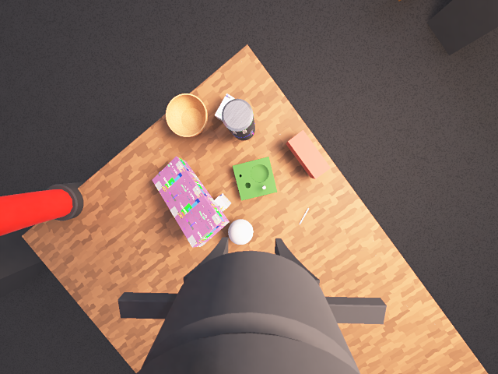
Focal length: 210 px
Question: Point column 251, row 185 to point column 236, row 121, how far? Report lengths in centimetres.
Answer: 16.4

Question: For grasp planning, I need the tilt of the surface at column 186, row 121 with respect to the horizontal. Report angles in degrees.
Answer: 1

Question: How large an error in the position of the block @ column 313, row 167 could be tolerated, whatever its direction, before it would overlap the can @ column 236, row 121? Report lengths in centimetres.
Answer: 7.4

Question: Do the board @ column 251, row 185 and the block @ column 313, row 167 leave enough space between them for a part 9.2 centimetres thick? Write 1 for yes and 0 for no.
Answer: 0

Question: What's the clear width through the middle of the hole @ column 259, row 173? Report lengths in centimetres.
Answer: 4.1

